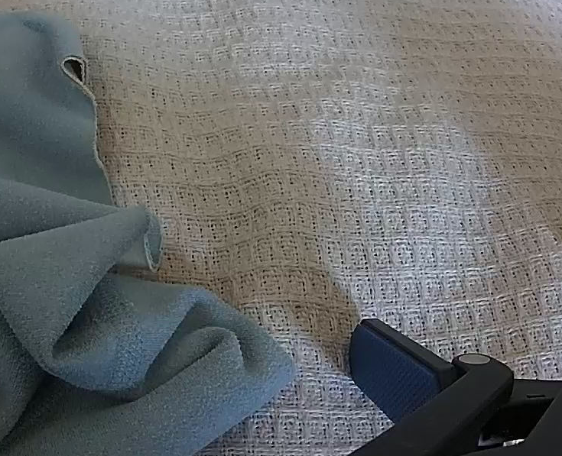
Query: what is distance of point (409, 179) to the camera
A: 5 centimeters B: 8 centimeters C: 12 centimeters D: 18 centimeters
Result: D
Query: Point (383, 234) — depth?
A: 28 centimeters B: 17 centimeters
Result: B
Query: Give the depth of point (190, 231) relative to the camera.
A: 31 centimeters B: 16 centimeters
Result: B
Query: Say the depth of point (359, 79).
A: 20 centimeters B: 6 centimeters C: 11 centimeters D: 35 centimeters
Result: A
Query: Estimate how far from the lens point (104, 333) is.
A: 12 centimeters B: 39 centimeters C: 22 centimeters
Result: A
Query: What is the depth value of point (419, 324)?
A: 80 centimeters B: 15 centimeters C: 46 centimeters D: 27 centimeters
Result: B
